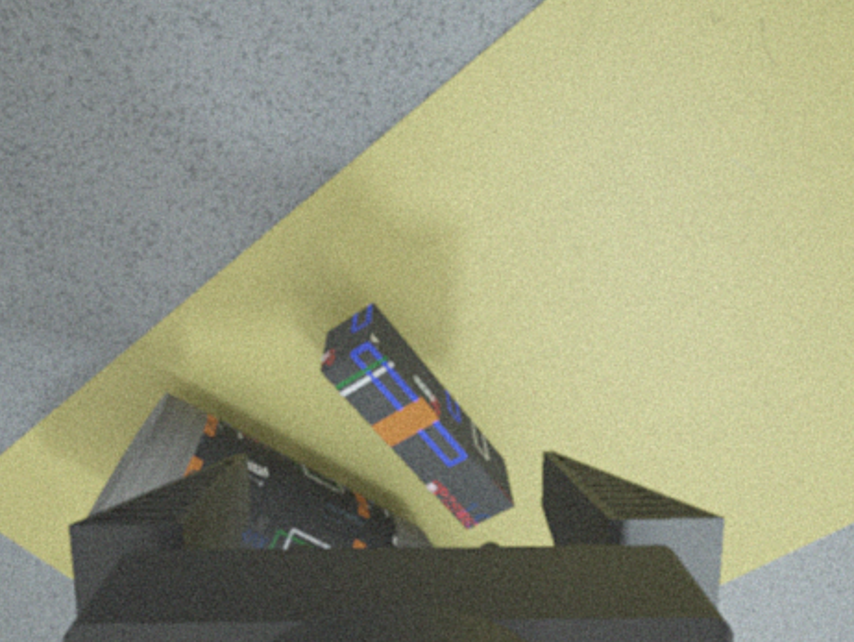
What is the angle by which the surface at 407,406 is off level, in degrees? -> 0
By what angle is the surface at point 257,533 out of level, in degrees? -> 48
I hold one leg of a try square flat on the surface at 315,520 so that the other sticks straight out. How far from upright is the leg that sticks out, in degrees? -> 72
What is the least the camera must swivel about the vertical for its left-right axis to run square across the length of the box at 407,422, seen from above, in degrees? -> 30
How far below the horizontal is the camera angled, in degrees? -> 59
